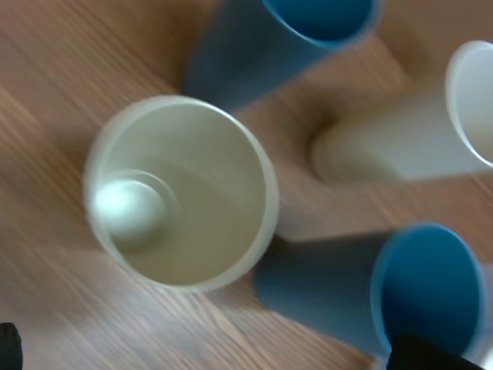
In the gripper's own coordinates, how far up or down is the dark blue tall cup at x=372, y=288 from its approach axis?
down by 2.4 in

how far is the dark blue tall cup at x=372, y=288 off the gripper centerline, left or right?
right by 3.7 in

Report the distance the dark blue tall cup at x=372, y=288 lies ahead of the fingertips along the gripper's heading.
3.9 in

